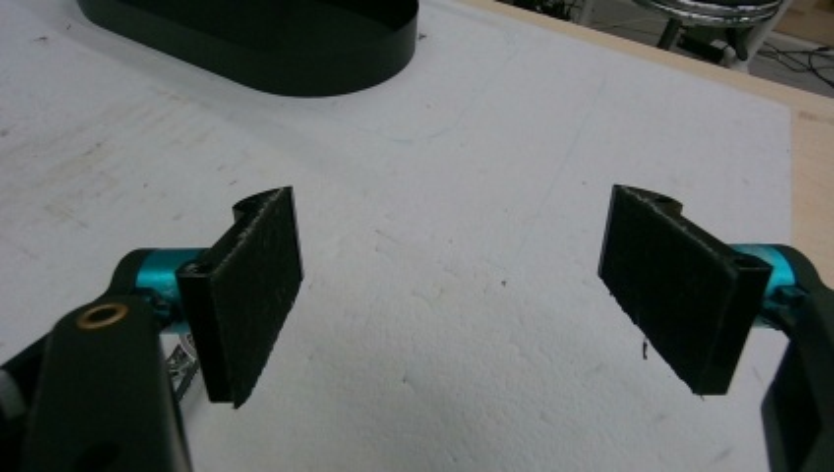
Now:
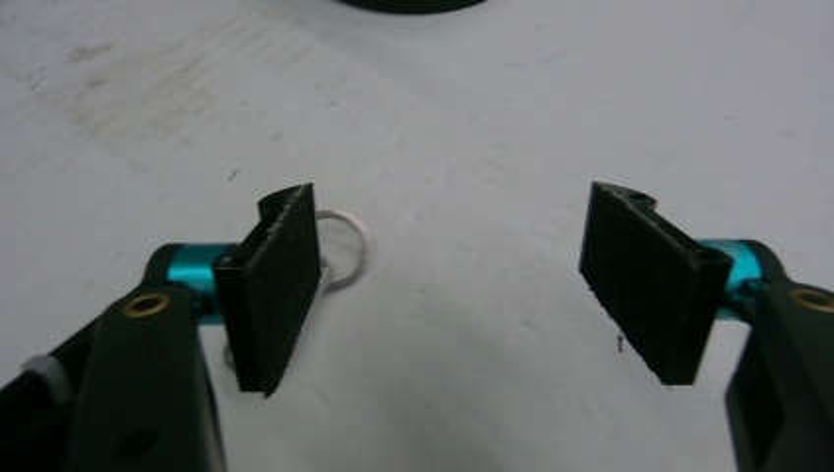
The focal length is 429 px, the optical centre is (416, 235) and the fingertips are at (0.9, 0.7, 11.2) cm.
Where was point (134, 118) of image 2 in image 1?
[28, 204]
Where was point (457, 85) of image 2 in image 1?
[352, 161]
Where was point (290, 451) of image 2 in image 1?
out of view
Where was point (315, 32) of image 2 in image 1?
[221, 114]
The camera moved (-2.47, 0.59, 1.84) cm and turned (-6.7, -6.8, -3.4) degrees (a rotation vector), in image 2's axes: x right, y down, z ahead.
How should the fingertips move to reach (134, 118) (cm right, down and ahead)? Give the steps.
In image 1: (28, 204)
Lens distortion: small
Without the rotation = (28, 204) rotated by (6.7, 6.8, 3.4) degrees = (110, 138)
Shift in x = 110 - 134 = -24 px
Pixels from centre = 110 - 416 = -306 px
Depth = (focal length * move right - pixels from centre * move ahead) / shift = (429 * (-2.47) - (-306) * 1.84) / (-24) = (-1059.63 - (-563.04)) / (-24) = -496.59 / (-24) = 20.7 cm
Right of the camera = (x - centre x) * depth / focal length = (134 - 416) * 20.7 / 429 = -13.6 cm
Down from the camera = (y - centre y) * depth / focal length = (118 - 235) * 20.7 / 429 = -5.6 cm
From the fingertips = (right, down, depth) - fingertips = (-13.6, -5.6, 20.7) - (0.9, 0.7, 11.2) = (-14.5, -6.3, 9.5) cm
Between the fingers? no
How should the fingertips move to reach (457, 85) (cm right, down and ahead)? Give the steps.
In image 1: (352, 161)
Lens distortion: small
Without the rotation = (352, 161) rotated by (6.7, 6.8, 3.4) degrees = (408, 107)
Shift in x = 408 - 457 = -49 px
Pixels from centre = 408 - 416 = -8 px
Depth = (focal length * move right - pixels from centre * move ahead) / shift = (429 * (-2.47) - (-8) * 1.84) / (-49) = (-1059.63 - (-14.72)) / (-49) = -1044.91 / (-49) = 21.3 cm
Right of the camera = (x - centre x) * depth / focal length = (457 - 416) * 21.3 / 429 = 2.0 cm
Down from the camera = (y - centre y) * depth / focal length = (85 - 235) * 21.3 / 429 = -7.4 cm
From the fingertips = (right, down, depth) - fingertips = (2.0, -7.4, 21.3) - (0.9, 0.7, 11.2) = (1.1, -8.1, 10.1) cm
Between the fingers? no
